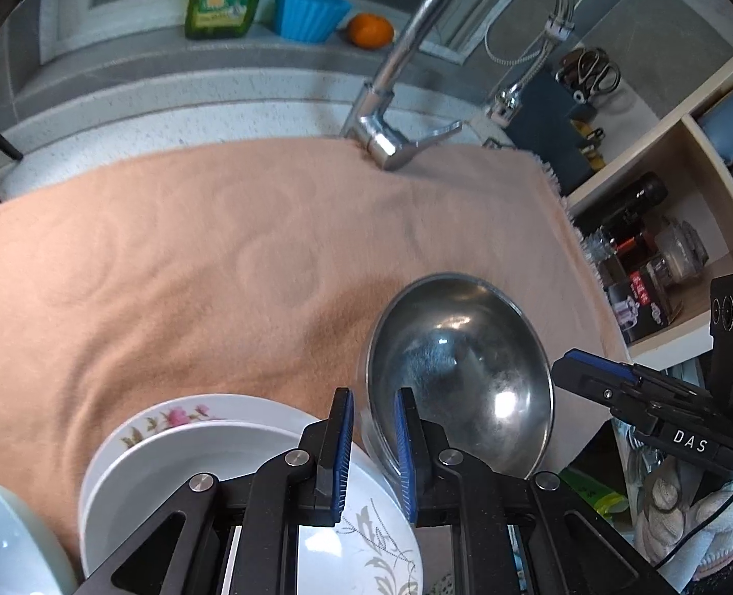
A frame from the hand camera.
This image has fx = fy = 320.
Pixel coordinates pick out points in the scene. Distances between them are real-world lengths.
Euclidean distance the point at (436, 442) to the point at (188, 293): 18 centimetres
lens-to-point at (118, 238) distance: 18 centimetres
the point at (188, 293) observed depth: 19 centimetres
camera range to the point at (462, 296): 18 centimetres
